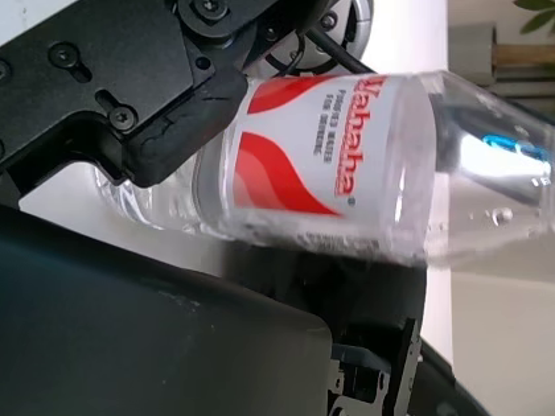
Query: Could you check if the point at 32,79 is closer to the camera than 3 centimetres?
Result: no
Query: The point at 177,234 is how far from the point at 282,145 in centimeters? Number only.
Result: 9.8
Query: Is there a bottle in this image?
Result: yes
